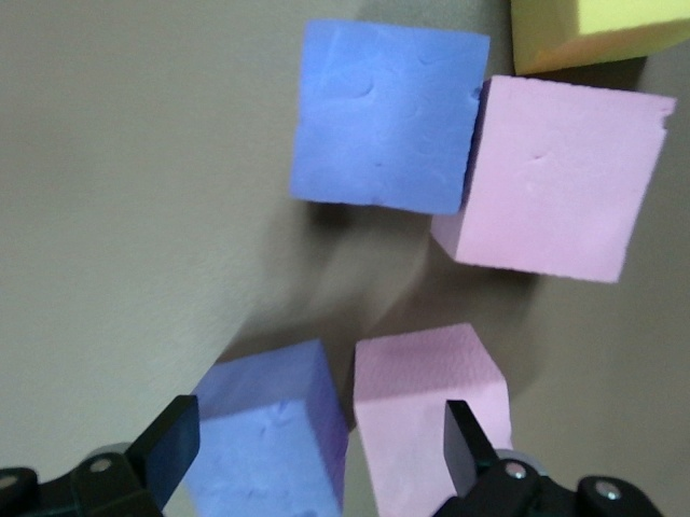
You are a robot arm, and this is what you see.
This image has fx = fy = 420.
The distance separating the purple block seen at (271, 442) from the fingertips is 2 centimeters.
